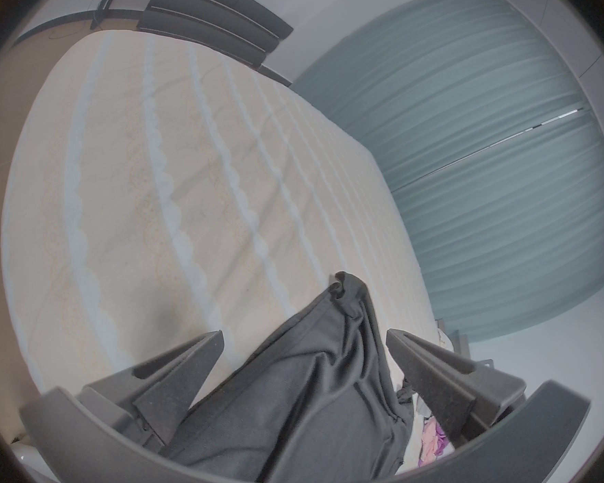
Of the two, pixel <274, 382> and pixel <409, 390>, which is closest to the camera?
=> Pixel <274, 382>.
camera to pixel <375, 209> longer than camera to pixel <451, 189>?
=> No.
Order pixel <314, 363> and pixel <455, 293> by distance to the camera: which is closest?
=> Pixel <314, 363>.
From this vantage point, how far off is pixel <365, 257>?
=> 37.7 cm.
